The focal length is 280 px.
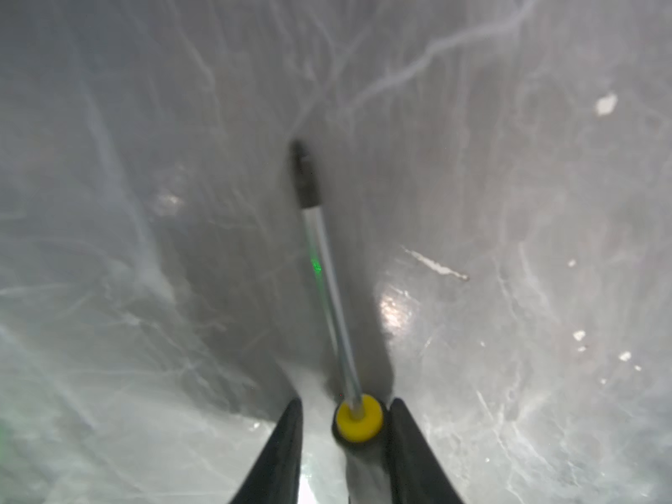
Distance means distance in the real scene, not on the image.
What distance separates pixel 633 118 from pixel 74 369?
0.153 m

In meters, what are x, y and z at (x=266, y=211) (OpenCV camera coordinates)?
(-0.016, -0.009, 0.066)

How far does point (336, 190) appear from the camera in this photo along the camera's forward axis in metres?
0.065

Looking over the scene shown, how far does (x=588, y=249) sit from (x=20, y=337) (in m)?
0.152

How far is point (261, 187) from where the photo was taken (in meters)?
0.064

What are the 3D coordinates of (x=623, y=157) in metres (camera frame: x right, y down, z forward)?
(0.071, -0.022, 0.065)

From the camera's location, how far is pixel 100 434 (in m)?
0.091

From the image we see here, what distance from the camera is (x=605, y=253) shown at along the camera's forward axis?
7.6cm

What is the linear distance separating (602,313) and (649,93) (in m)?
0.060

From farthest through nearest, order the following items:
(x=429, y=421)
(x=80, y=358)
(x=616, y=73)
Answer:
(x=429, y=421) > (x=80, y=358) > (x=616, y=73)

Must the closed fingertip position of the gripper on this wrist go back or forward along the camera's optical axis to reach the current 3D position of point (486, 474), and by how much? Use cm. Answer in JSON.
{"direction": "forward", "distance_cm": 2.3}

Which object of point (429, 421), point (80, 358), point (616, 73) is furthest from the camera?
point (429, 421)

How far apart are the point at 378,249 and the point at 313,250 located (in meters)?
0.017

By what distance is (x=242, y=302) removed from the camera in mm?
75

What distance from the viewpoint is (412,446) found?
69mm

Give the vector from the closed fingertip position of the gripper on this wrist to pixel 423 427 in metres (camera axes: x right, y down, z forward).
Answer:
(0.028, 0.009, 0.008)

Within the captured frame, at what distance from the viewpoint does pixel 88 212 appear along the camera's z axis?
0.064 metres

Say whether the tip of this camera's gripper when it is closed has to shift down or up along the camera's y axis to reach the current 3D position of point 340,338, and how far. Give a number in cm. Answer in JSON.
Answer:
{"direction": "up", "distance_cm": 2.8}

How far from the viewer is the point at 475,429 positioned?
10.4 centimetres

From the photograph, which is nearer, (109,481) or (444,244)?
(444,244)

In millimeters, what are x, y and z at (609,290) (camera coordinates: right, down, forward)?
(84, 11, 82)

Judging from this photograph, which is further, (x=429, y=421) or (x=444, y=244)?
(x=429, y=421)

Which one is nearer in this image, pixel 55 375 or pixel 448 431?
pixel 55 375

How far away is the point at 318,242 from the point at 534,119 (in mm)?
56

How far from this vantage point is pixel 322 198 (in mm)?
66

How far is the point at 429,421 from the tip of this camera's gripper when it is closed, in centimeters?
3.1

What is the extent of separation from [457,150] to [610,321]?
0.079 meters
